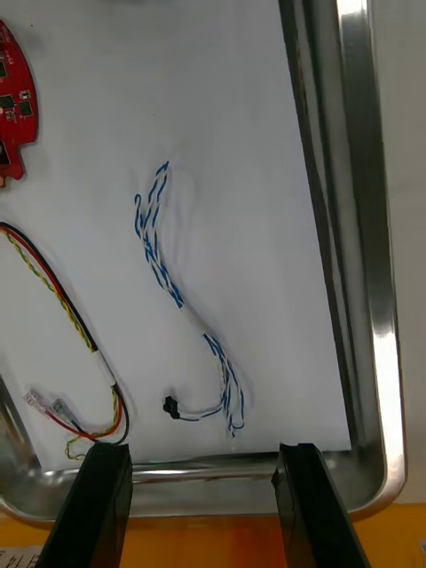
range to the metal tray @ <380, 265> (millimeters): 143
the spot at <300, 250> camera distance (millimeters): 173
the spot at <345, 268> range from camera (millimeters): 163
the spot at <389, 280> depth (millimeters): 144
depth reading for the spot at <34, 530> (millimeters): 269
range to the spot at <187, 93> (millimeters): 158
